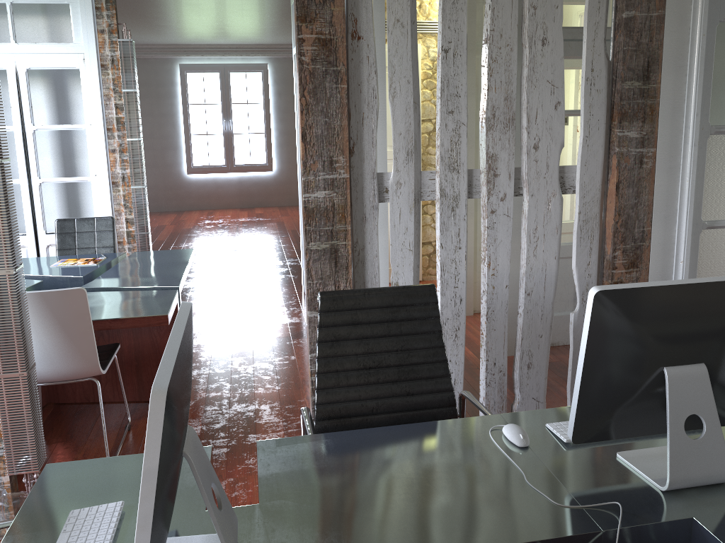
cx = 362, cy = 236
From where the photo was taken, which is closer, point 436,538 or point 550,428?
point 436,538

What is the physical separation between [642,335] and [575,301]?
3.11 meters

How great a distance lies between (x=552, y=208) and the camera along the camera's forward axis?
259cm

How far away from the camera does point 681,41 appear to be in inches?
99.1

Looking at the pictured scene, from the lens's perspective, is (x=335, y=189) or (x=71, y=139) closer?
(x=335, y=189)

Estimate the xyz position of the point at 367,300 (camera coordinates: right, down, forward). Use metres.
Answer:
(0.02, 0.22, 2.15)

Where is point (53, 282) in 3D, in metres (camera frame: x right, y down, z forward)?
(-1.99, 0.30, 4.03)

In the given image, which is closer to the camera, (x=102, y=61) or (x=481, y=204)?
(x=481, y=204)

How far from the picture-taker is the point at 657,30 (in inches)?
98.0

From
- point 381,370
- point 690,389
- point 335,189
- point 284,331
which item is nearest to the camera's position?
point 690,389

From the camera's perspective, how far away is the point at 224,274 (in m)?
6.73

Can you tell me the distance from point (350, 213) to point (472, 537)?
1.33m

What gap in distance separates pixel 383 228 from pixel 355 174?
0.41 meters

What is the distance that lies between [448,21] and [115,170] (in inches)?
148

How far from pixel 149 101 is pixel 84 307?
31.0 ft

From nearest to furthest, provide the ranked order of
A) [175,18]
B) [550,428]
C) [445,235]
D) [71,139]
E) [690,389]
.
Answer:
[690,389] < [550,428] < [445,235] < [71,139] < [175,18]

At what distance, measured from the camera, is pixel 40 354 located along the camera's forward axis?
276 centimetres

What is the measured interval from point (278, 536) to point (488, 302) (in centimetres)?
151

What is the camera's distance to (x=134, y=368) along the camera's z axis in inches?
143

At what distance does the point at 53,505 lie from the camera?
1.45 m

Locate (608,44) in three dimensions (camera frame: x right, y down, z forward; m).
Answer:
(1.61, -1.26, 4.10)

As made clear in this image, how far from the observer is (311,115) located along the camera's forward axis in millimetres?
2300

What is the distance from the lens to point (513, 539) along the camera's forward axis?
130 cm
